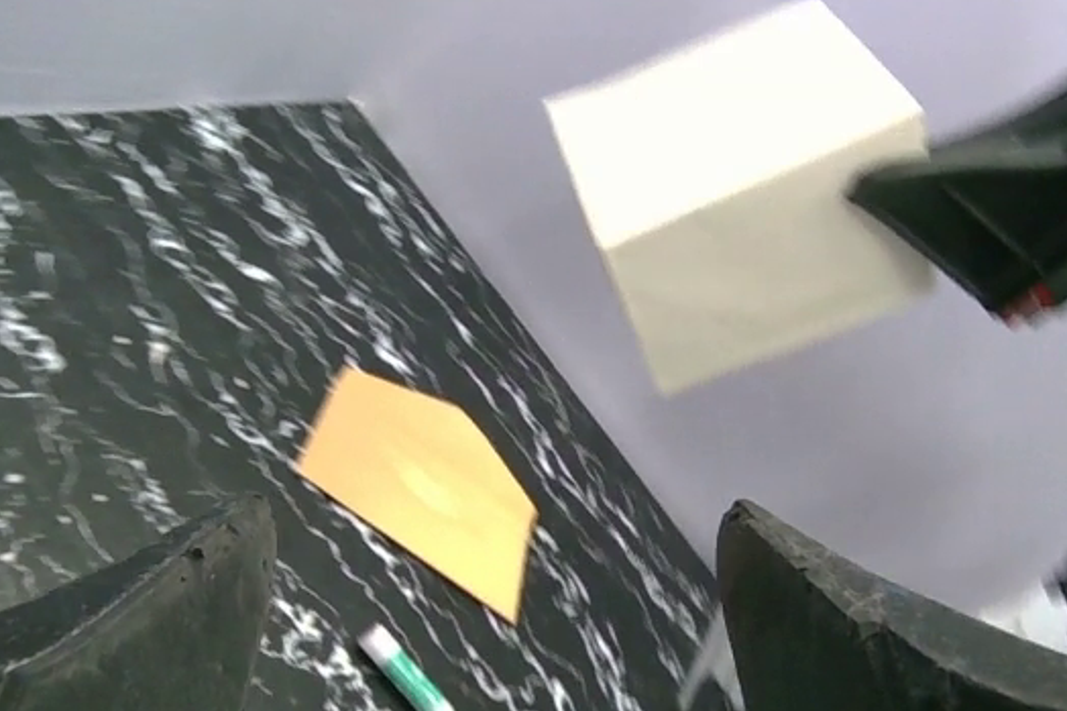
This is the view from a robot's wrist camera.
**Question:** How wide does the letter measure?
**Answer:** 22.7 cm

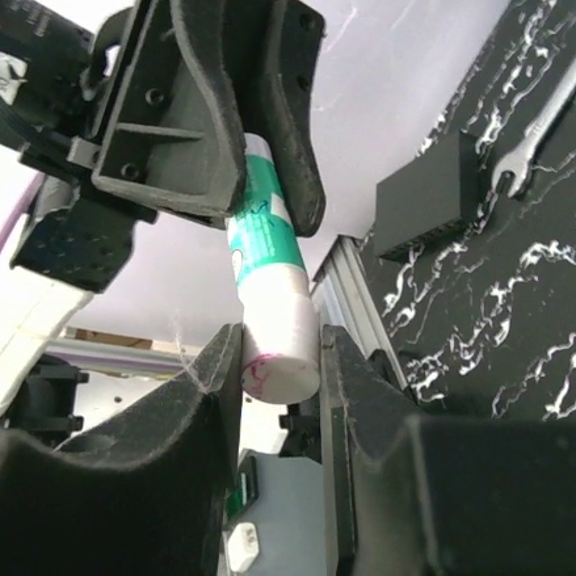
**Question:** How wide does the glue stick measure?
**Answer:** 2.0 cm

